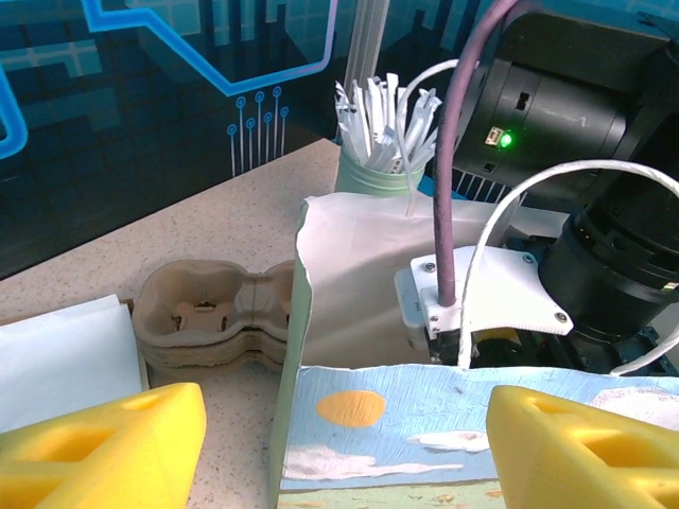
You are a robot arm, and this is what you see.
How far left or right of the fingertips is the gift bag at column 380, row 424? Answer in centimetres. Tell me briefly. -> Looks like 1.6 cm right.
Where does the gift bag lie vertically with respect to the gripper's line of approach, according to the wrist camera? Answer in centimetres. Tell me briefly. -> A correction of 8.0 cm down.
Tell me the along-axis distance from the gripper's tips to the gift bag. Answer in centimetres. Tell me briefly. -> 6.3 cm or so.
